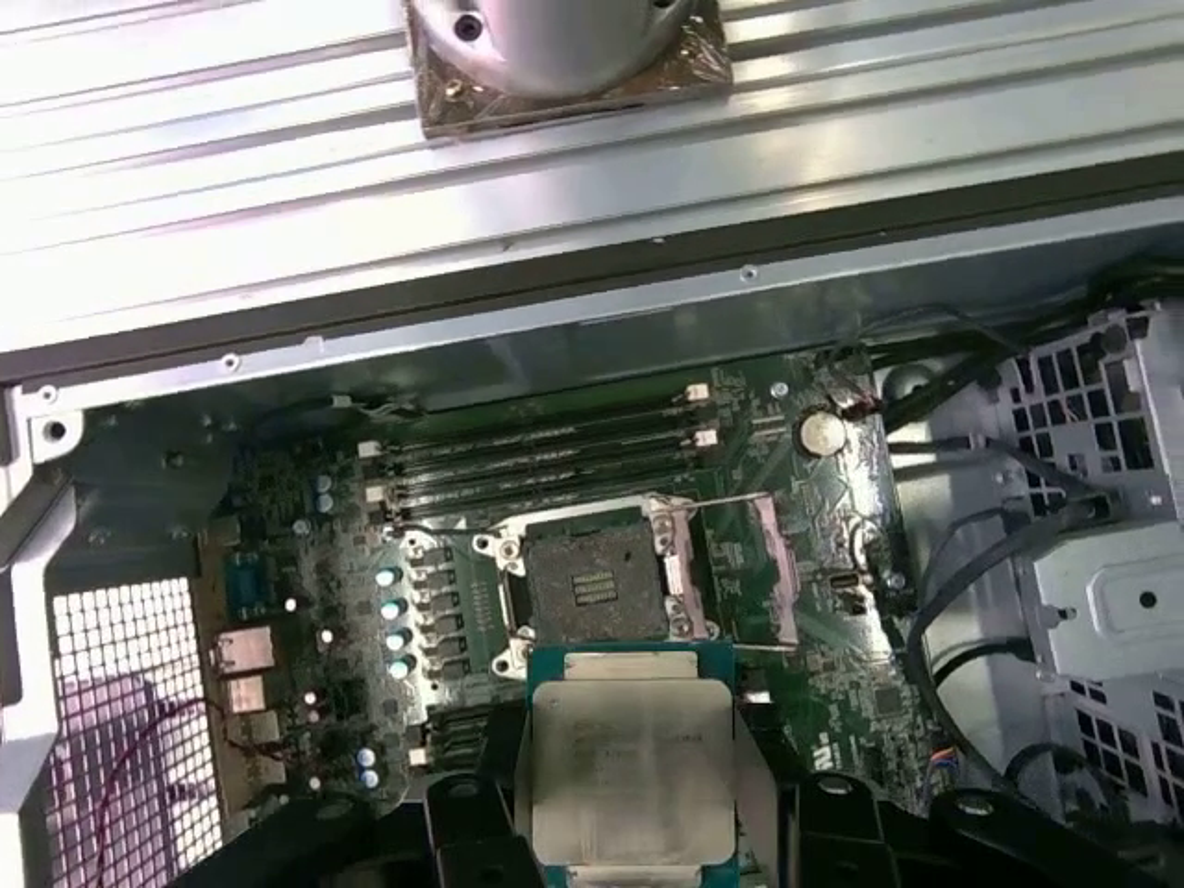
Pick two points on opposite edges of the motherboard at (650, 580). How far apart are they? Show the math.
Physical size ≈ 30.7 cm
Edges: (226, 580), (911, 580)
Size in the image = 911 - 226 = 685 px
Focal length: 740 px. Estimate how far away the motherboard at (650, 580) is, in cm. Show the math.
Depth = focal length * physical size / size in the image = 740 * 30.7 / 685 = 33.2 cm
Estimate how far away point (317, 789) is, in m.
0.318
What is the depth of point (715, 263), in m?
0.192
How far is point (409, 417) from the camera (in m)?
0.339
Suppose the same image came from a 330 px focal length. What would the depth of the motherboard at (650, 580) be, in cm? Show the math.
Depth = focal length * physical size / size in the image = 330 * 30.7 / 685 = 14.8 cm
